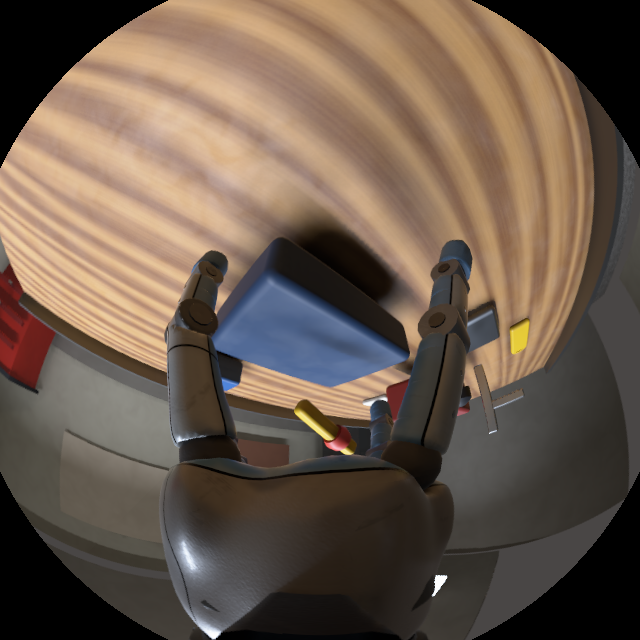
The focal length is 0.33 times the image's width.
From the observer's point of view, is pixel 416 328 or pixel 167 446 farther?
pixel 167 446

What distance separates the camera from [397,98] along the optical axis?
0.260ft

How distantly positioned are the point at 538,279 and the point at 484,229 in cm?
17.5

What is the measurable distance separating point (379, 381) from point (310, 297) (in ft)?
1.370

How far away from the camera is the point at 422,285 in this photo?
227 mm

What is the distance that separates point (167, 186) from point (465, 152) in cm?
24.6

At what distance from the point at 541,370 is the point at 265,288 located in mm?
3763

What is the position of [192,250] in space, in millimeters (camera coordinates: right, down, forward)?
(-131, -71, 184)

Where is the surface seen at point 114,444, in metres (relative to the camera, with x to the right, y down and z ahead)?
(-2.671, 1.618, 1.488)

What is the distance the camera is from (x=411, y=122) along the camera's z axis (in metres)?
0.093

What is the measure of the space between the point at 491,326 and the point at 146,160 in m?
0.470

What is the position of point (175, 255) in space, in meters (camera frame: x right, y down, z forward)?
(-0.156, -0.069, 0.186)

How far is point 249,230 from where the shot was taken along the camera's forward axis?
0.564 feet

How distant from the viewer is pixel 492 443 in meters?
2.019

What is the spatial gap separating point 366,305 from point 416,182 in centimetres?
11.5

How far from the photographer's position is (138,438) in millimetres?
1794

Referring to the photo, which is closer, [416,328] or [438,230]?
[438,230]

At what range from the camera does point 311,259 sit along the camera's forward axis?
156 mm

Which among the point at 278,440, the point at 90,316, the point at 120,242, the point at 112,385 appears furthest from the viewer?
the point at 278,440

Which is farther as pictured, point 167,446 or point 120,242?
point 167,446

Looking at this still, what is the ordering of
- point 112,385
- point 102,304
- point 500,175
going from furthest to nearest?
1. point 112,385
2. point 102,304
3. point 500,175

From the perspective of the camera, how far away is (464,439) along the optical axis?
239.4 cm

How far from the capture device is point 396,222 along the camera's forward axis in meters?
0.165
